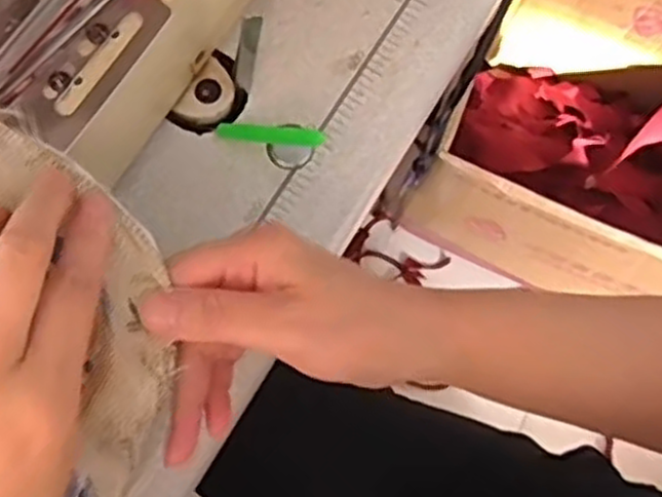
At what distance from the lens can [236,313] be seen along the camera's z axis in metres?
0.302

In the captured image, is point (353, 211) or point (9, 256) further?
point (353, 211)

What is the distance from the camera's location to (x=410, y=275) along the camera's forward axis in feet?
3.688

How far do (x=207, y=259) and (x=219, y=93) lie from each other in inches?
4.97

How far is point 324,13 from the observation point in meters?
0.424

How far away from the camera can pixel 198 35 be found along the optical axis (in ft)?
1.242

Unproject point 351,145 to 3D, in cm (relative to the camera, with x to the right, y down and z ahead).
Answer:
(1.0, -5.6, 40.8)

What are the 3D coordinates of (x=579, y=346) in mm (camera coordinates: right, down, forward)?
(99, 37, 335)

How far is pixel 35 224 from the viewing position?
0.254 meters

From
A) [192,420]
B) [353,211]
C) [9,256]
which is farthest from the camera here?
[353,211]

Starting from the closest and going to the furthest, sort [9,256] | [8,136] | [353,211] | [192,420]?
1. [9,256]
2. [8,136]
3. [192,420]
4. [353,211]

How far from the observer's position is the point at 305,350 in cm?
30.6

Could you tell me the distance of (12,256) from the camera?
0.799 ft

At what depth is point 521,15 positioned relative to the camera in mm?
1033

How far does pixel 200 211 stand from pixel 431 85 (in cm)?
14.4

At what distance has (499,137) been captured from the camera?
3.334 ft

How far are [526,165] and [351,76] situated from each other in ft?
2.055

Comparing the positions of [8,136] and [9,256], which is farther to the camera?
[8,136]

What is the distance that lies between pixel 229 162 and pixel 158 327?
125 millimetres

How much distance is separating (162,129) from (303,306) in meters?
0.150

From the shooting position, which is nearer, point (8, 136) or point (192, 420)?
point (8, 136)

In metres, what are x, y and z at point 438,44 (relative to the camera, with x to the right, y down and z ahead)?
(0.059, -0.115, 0.429)

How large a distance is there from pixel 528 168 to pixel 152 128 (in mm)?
689
